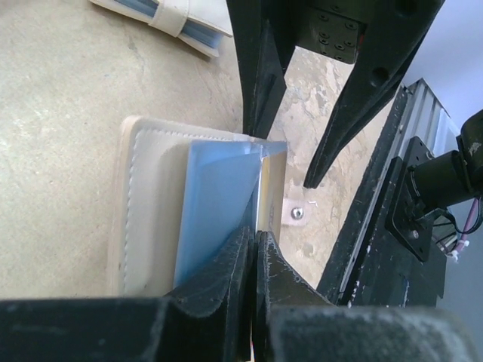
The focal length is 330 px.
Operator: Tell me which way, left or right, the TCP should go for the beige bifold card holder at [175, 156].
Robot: Left, that's it.
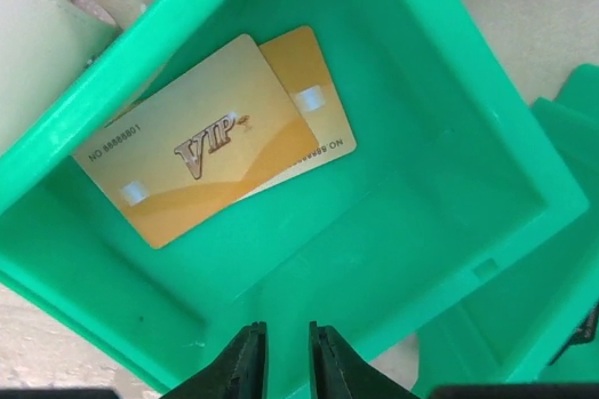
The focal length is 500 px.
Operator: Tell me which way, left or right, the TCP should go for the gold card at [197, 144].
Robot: Left, that's it.
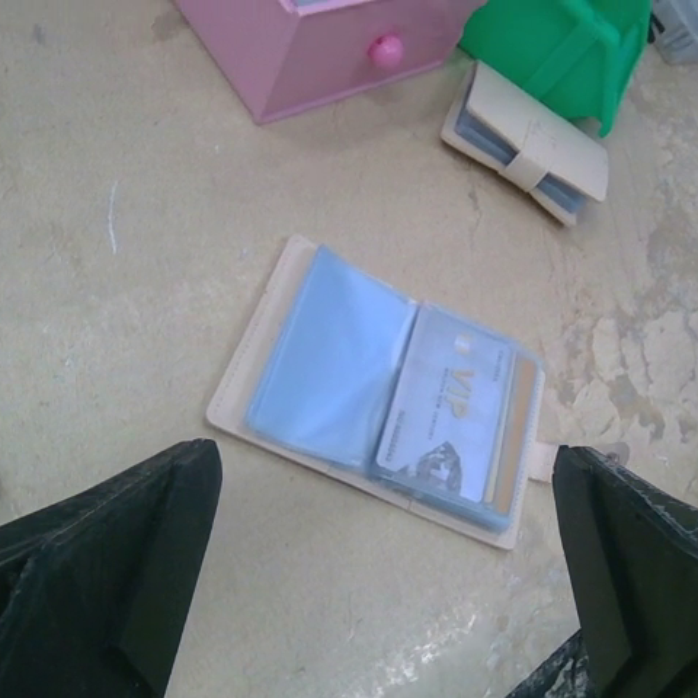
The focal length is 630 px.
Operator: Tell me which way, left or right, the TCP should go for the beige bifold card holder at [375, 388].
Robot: Left, that's it.
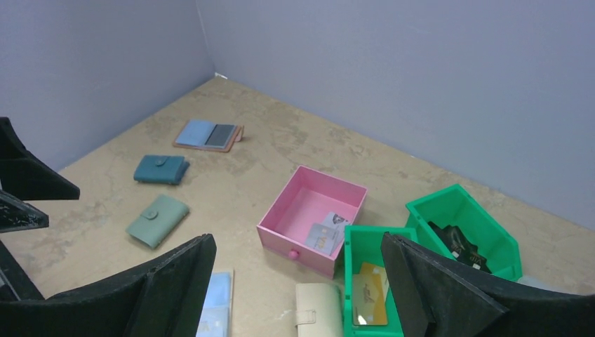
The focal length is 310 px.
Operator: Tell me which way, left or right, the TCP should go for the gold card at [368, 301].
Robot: Right, that's it.
